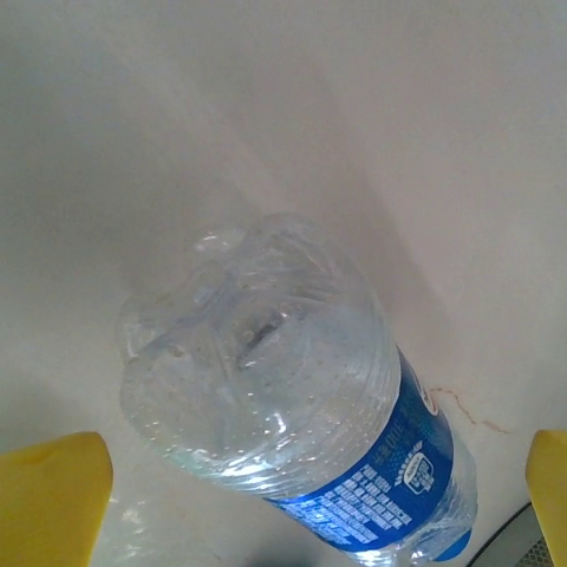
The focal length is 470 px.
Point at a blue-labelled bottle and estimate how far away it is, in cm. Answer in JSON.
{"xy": [268, 380], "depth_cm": 9.2}
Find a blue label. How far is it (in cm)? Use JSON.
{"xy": [365, 510], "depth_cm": 11.4}
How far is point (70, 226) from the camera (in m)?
0.11
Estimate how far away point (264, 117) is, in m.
0.13
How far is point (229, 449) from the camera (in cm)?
9.7
